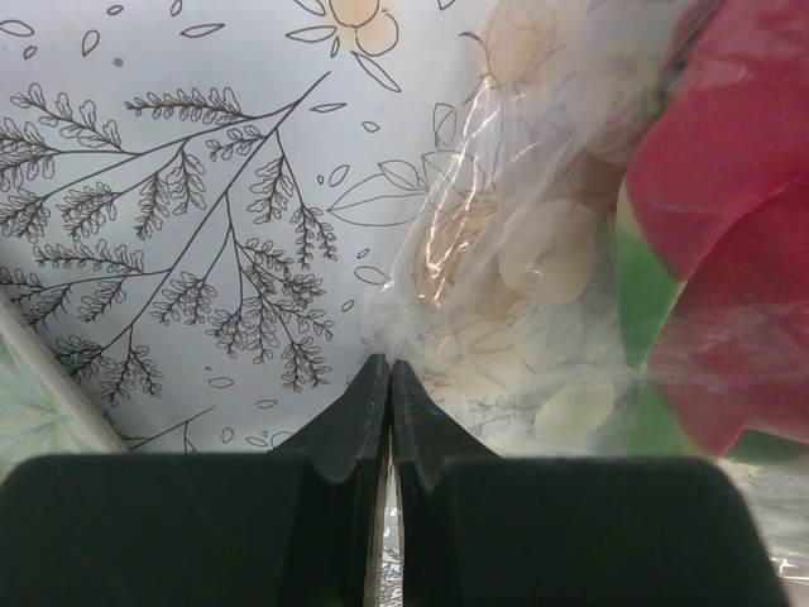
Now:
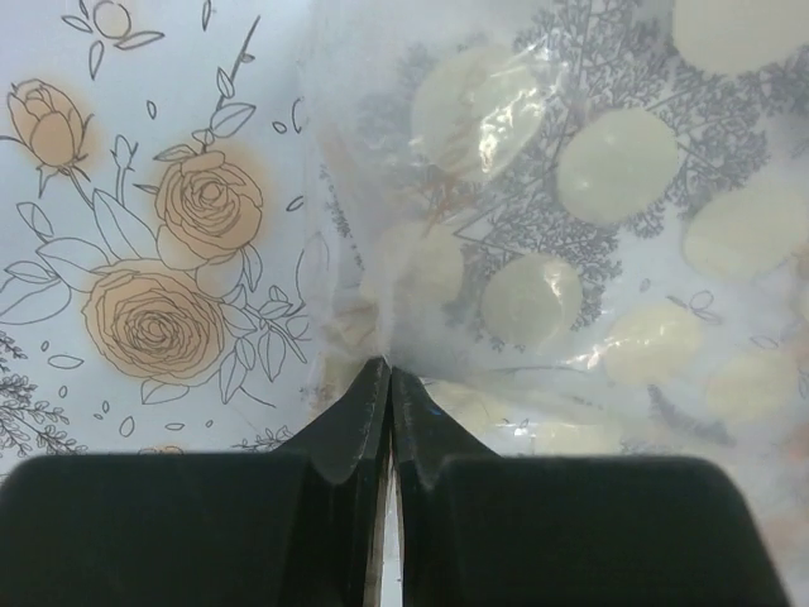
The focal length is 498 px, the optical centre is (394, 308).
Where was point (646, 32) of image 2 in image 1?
out of view
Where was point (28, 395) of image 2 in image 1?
[309, 299]
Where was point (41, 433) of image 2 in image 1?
[294, 343]
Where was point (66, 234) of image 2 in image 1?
[462, 149]
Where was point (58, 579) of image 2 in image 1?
on the gripper
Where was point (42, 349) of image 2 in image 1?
[357, 256]
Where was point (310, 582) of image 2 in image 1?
on the gripper
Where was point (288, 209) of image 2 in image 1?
hidden
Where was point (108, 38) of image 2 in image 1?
out of view
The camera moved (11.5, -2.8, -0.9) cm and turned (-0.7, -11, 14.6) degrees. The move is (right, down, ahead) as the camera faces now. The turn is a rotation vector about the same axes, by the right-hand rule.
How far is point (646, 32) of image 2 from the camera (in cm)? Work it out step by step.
In image 1: out of view, so can't triangulate
Depth by eye ~ 11.3 cm
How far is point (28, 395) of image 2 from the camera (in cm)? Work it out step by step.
In image 1: (309, 299)
Lens distortion: small
Corrected for the turn = (309, 299) rotated by (0.7, 11, -14.6) degrees = (404, 303)
Disparity in x = 404 - 28 = 376 px
Pixels from centre = 404 - 394 = 10 px
Depth = (focal length * move right - pixels from centre * move ahead) / disparity = (498 * 11.5 - 10 * (-0.9)) / 376 = (5727 - (-9)) / 376 = 5736 / 376 = 15.3 cm
